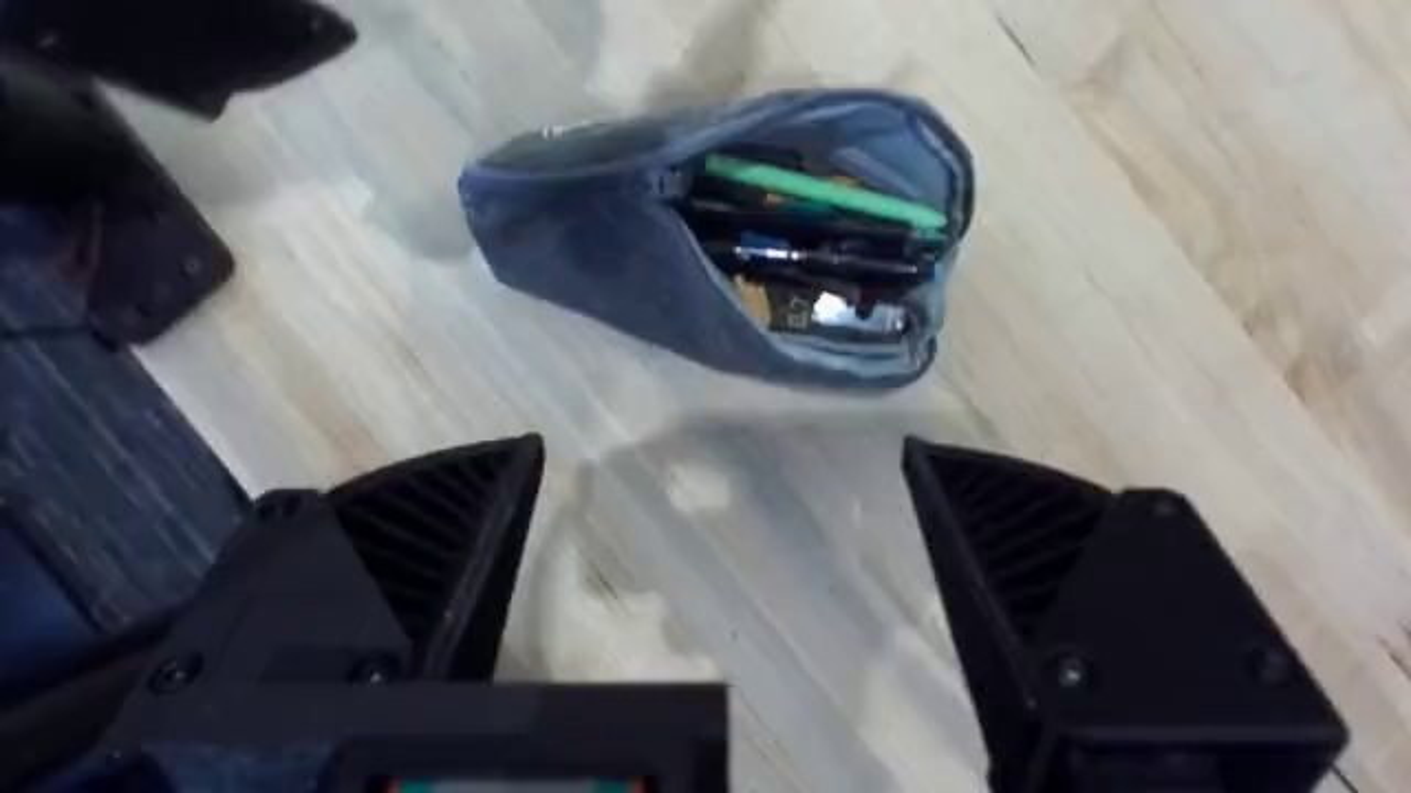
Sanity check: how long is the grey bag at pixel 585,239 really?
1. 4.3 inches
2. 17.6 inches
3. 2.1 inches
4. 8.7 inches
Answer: 4. 8.7 inches
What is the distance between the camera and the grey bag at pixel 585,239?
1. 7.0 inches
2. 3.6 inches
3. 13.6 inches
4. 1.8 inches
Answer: 3. 13.6 inches
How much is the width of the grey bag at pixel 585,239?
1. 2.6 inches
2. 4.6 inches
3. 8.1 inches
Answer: 2. 4.6 inches
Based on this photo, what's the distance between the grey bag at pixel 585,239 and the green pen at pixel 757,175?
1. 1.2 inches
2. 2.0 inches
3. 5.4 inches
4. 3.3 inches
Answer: 4. 3.3 inches
